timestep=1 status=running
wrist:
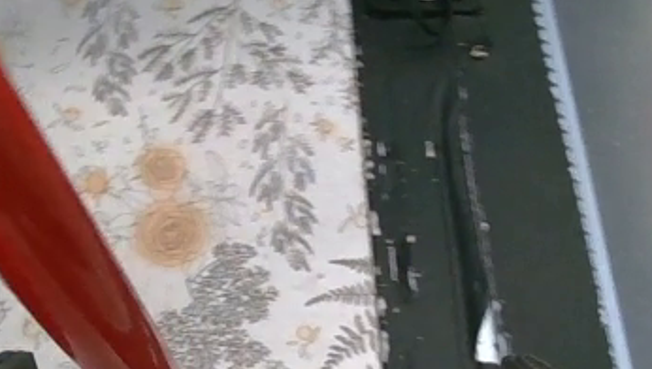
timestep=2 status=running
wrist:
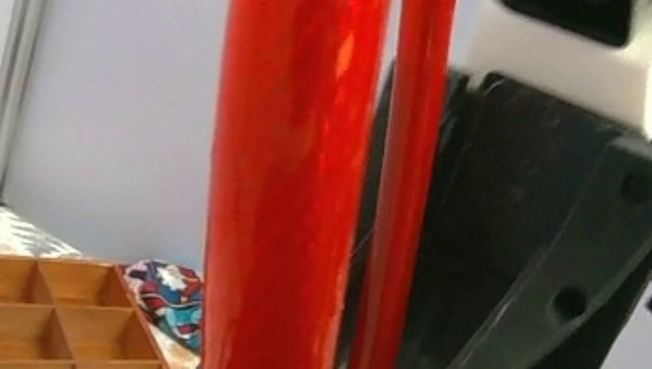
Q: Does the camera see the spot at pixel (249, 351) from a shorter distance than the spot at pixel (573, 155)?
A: Yes
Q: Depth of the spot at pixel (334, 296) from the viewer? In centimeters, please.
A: 8 centimeters or so.
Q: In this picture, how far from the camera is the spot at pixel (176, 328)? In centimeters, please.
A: About 87 centimeters from the camera.
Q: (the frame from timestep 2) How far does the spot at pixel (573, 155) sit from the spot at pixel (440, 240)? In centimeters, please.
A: Best guess: 5 centimeters.
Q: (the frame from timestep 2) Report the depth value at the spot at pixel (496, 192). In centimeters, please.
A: The camera is 23 centimeters from the spot at pixel (496, 192).
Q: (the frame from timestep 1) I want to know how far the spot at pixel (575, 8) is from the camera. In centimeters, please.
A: It's 54 centimeters away.
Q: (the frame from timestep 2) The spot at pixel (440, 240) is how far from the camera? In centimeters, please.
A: Approximately 24 centimeters.
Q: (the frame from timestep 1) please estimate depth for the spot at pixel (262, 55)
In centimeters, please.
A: Estimated at 50 centimeters.
